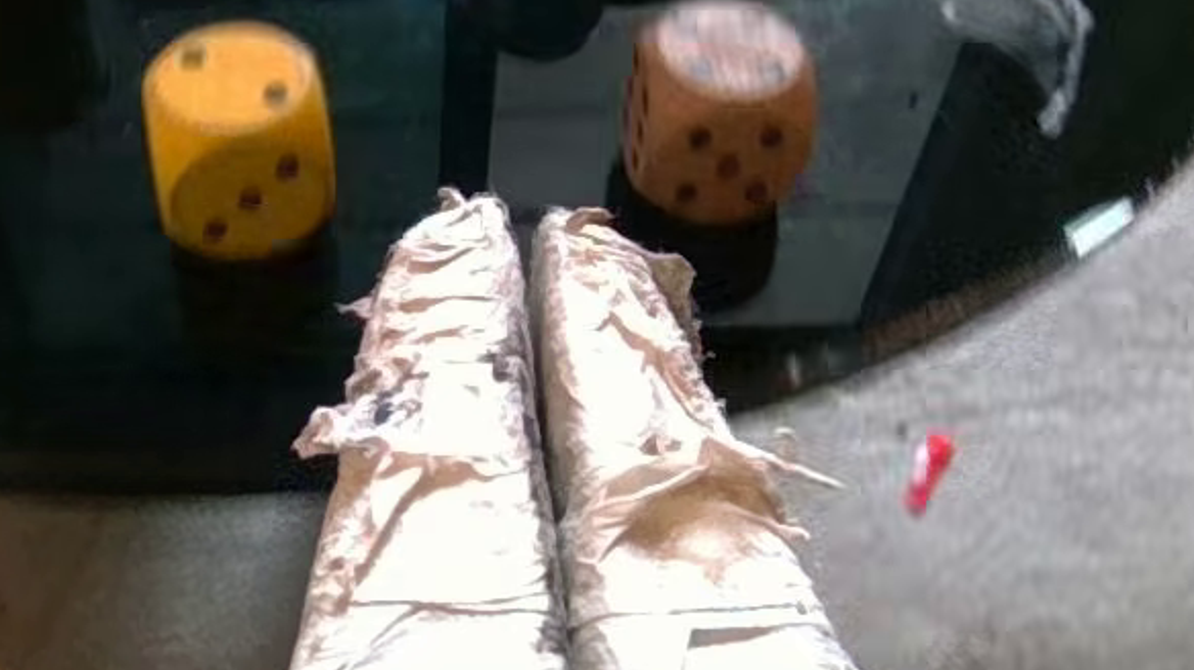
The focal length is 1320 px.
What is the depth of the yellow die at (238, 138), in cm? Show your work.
Actual span ≈ 7.0 cm
Endpoints: (222, 23), (256, 258)
Span in pixels = √((256 − 222)² + (258 − 23)²) = 237 px
Depth = focal length × actual span / span in pixels = 1320 × 7.0 / 237 = 39.0 cm
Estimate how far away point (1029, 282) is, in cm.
40.8
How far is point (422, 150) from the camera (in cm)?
43.6
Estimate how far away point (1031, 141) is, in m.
0.442
